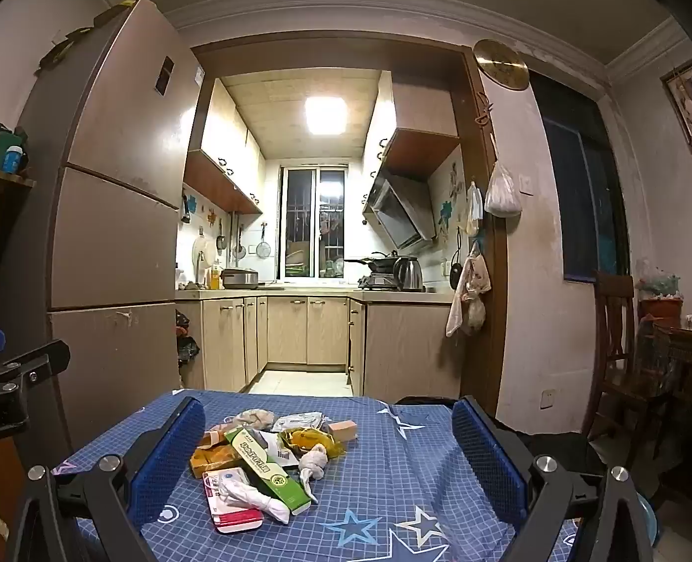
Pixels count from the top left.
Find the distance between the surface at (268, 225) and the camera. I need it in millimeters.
About 3324 millimeters.
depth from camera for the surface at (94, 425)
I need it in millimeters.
About 516 millimeters.
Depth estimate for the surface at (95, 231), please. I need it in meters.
About 0.579 meters.
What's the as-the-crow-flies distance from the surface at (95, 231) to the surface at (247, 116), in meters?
About 2.190 meters.
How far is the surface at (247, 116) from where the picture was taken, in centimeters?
About 231.0 centimeters.
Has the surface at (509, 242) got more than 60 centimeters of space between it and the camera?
Yes.
